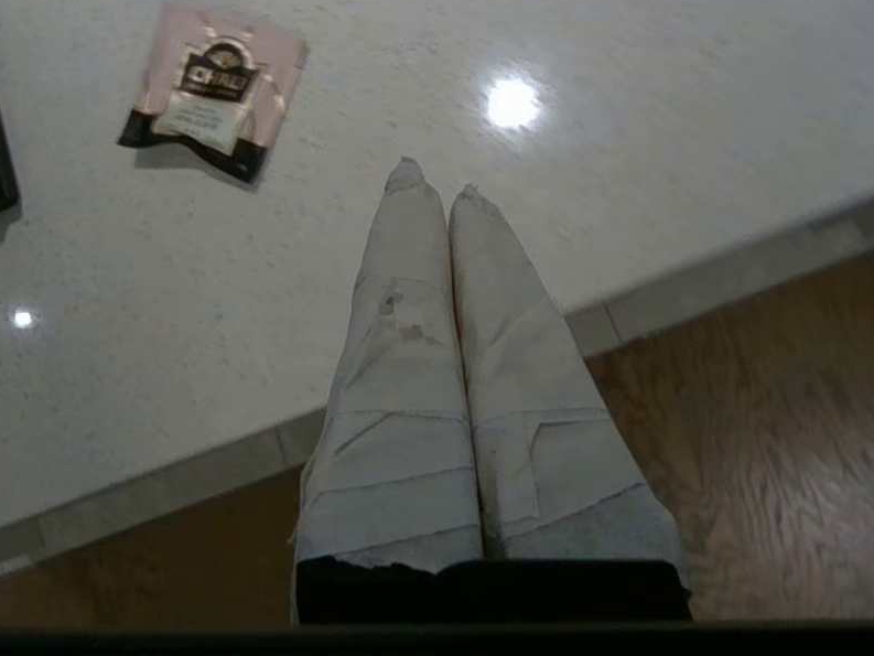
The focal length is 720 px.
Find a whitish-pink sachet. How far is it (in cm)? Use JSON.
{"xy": [217, 88], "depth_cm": 41.1}
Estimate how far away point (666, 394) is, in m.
1.133
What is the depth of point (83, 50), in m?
0.444
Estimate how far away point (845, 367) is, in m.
1.084
